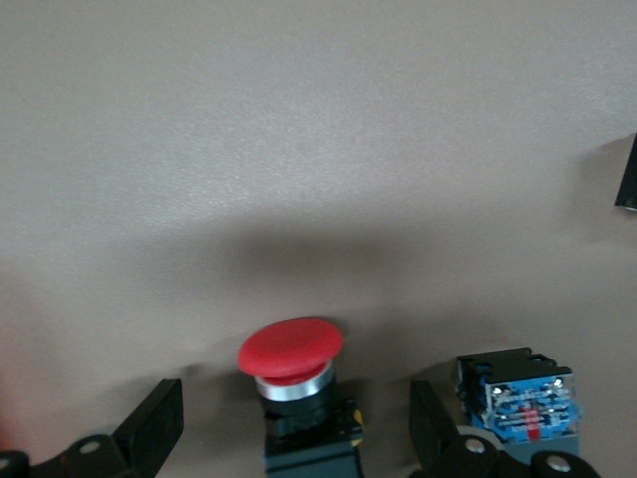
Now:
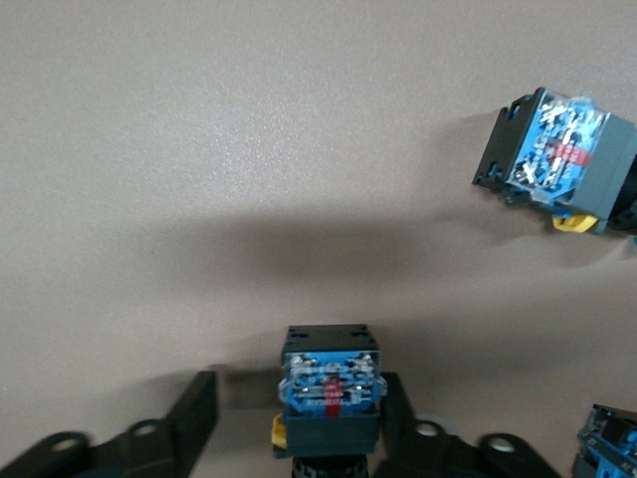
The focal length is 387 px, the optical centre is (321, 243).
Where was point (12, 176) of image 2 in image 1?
[200, 242]
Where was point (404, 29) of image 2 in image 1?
[543, 71]
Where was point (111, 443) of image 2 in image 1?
on the gripper
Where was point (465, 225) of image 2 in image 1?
[609, 242]
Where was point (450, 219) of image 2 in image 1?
[595, 238]
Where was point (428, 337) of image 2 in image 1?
[581, 349]
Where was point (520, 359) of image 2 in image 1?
out of view
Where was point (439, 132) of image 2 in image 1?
[580, 160]
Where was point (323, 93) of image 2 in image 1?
[475, 136]
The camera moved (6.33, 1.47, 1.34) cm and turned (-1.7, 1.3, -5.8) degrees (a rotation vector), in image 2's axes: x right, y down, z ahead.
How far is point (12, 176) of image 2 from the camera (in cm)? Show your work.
Match in image 1: (200, 242)
Lens distortion: small
Without the rotation = (200, 242) rotated by (1.7, -1.3, 5.8) degrees = (191, 218)
Shift in x = 191 - 12 = 179 px
Pixels from centre = 191 - 321 = -130 px
Depth = (focal length · move right - pixels from centre · move ahead) / shift = (387 · 6.33 - (-130) · 1.34) / 179 = (2449.71 - (-174.2)) / 179 = 2623.91 / 179 = 14.7 cm
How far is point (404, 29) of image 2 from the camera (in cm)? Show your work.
Match in image 1: (543, 71)
Lens distortion: small
Without the rotation = (543, 71) rotated by (1.7, -1.3, 5.8) degrees = (551, 82)
Shift in x = 551 - 404 = 147 px
Pixels from centre = 551 - 321 = 230 px
Depth = (focal length · move right - pixels from centre · move ahead) / shift = (387 · 6.33 - 230 · 1.34) / 147 = (2449.71 - 308.2) / 147 = 2141.51 / 147 = 14.6 cm
